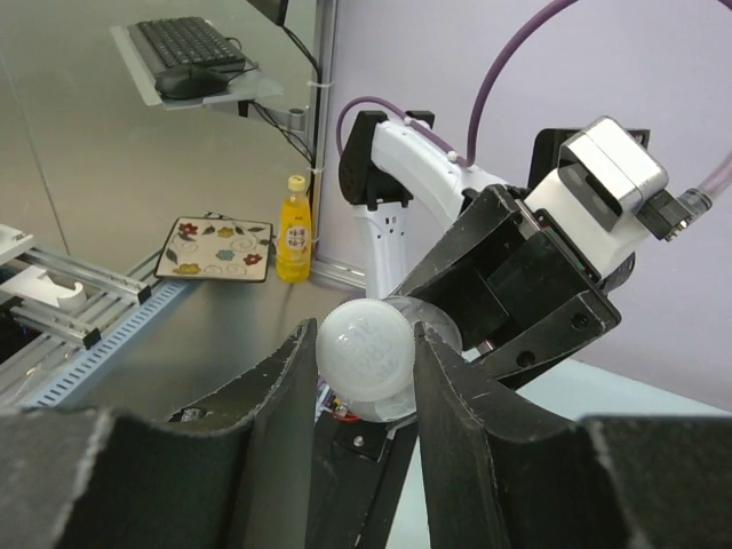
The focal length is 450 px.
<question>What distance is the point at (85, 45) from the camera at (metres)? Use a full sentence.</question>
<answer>From the viewpoint of this photo, the point at (85, 45) is 1.224 m away.</answer>
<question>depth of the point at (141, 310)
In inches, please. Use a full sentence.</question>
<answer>The point at (141, 310) appears at a camera distance of 31.5 in.</answer>
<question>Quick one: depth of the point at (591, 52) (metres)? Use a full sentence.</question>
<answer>From the viewpoint of this photo, the point at (591, 52) is 0.624 m away.</answer>
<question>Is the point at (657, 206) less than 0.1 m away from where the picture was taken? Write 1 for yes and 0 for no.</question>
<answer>0</answer>
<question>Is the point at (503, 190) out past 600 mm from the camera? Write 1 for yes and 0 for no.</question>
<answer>0</answer>
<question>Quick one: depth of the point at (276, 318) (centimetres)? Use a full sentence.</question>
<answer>From where the picture was taken, the point at (276, 318) is about 83.3 cm away.</answer>
